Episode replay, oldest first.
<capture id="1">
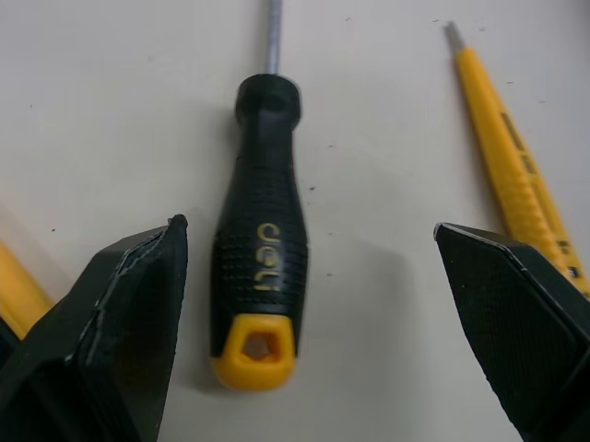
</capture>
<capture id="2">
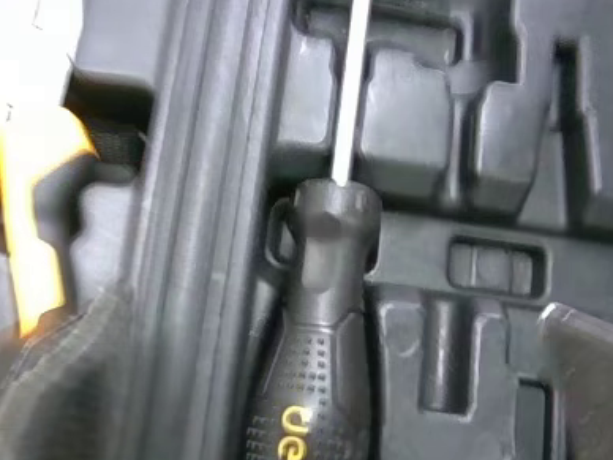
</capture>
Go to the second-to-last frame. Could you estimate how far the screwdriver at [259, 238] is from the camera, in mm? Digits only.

87

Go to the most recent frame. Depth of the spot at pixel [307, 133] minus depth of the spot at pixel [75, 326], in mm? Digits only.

56

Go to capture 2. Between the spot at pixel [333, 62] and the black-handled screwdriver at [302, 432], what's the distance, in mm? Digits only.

80

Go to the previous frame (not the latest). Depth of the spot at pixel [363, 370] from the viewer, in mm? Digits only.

93

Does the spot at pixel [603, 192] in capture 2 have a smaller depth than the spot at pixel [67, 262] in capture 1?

no

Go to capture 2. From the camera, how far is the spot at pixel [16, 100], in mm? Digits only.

128

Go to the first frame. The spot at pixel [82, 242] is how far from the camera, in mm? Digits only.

97

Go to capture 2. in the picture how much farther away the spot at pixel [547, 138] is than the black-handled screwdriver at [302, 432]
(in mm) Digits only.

37

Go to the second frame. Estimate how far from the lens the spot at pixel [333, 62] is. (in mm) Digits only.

140

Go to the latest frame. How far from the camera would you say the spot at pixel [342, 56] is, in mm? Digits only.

143

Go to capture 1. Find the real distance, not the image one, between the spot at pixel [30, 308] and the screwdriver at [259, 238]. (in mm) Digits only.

56

